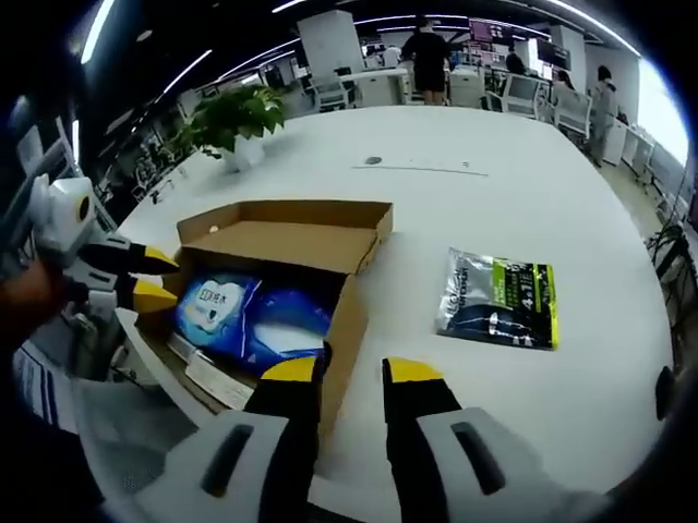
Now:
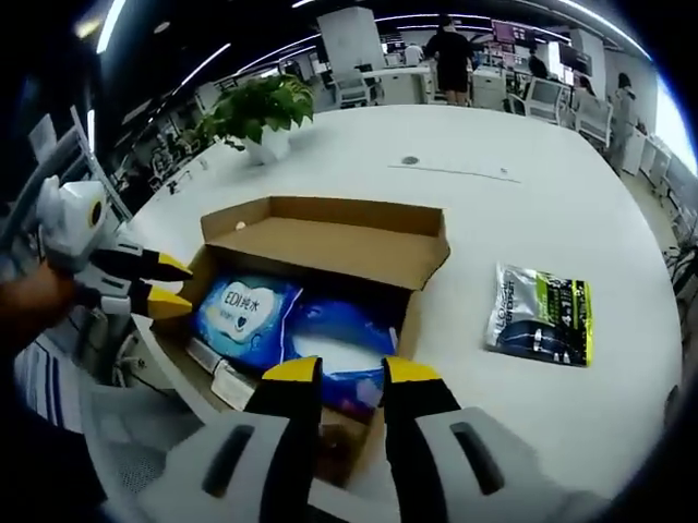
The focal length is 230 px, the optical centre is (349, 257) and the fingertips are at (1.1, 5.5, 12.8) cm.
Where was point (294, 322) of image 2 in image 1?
[256, 312]
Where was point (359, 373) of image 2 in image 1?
[303, 351]
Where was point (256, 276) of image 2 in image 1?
[226, 273]
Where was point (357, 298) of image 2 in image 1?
[306, 286]
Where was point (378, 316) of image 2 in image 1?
[324, 302]
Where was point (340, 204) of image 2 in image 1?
[301, 204]
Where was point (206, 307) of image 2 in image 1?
[184, 305]
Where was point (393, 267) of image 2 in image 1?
[339, 257]
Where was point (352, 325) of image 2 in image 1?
[303, 311]
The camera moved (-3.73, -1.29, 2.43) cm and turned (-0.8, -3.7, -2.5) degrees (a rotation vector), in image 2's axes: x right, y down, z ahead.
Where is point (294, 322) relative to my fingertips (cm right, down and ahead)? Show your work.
Match in image 1: (256, 312)
Lens distortion: too large to triangulate
Depth by eye ≈ 22.2 cm
Right of the camera ≈ -5.6 cm
Down from the camera ≈ 6.6 cm
From the fingertips = (right, down, depth) − fingertips = (-5.6, 6.6, 22.2) − (1.1, 5.5, 12.8) = (-6.7, 1.1, 9.4) cm
Between the fingers? no
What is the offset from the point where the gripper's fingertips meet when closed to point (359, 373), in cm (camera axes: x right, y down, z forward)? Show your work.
Match in image 1: (303, 351)
Lens distortion: too large to triangulate
Depth by eye ≈ 16.2 cm
Right of the camera ≈ 0.7 cm
Down from the camera ≈ 9.0 cm
From the fingertips = (right, down, depth) − fingertips = (0.7, 9.0, 16.2) − (1.1, 5.5, 12.8) = (-0.4, 3.5, 3.4) cm
Between the fingers? no
